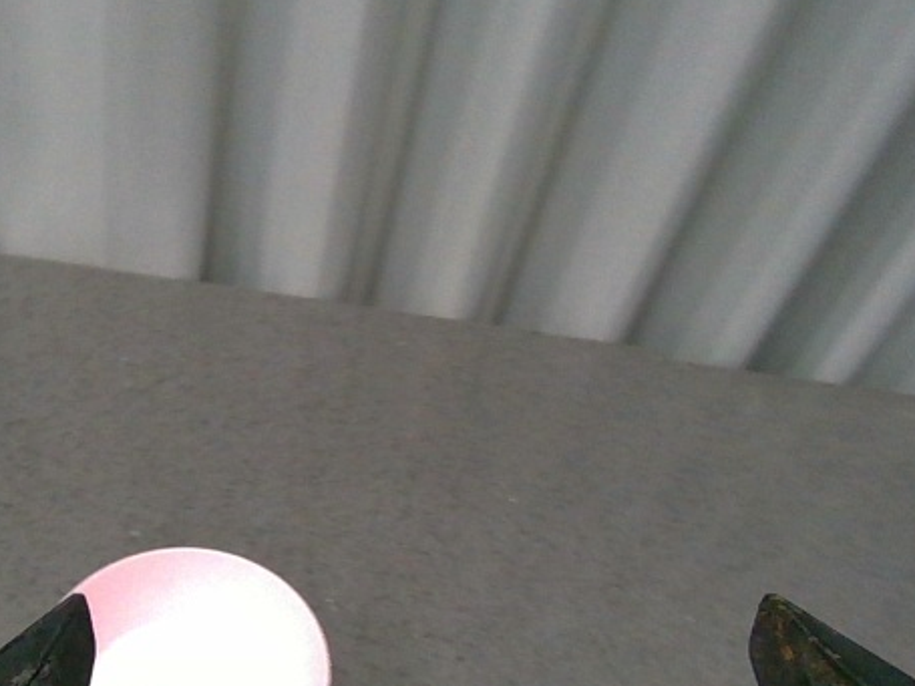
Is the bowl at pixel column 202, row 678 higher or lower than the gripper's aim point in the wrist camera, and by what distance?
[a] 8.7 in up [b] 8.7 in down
[b] 8.7 in down
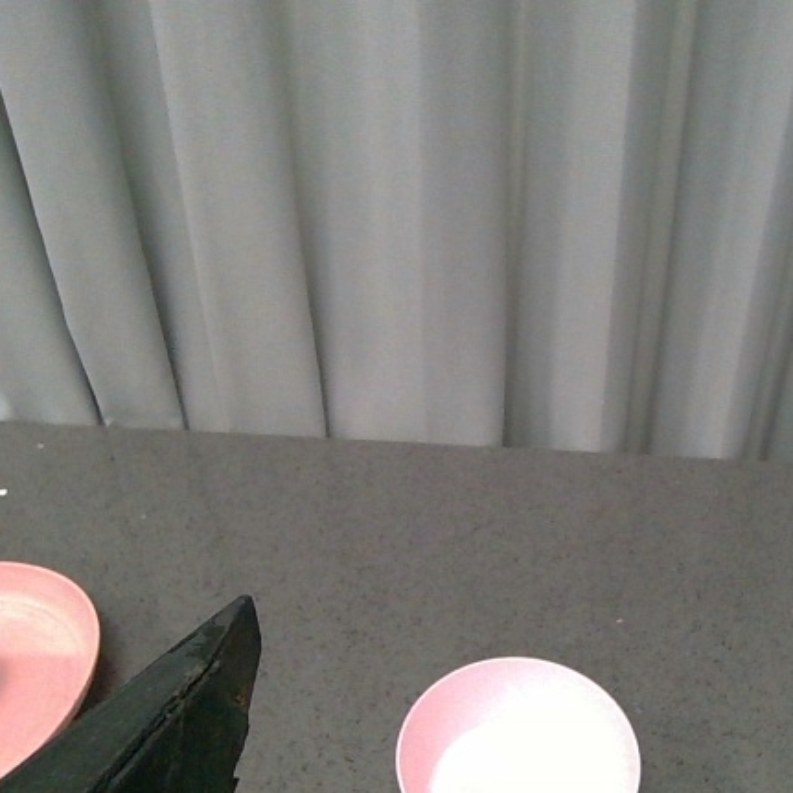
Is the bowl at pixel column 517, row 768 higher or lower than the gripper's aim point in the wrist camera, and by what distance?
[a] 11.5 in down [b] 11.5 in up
[a] 11.5 in down
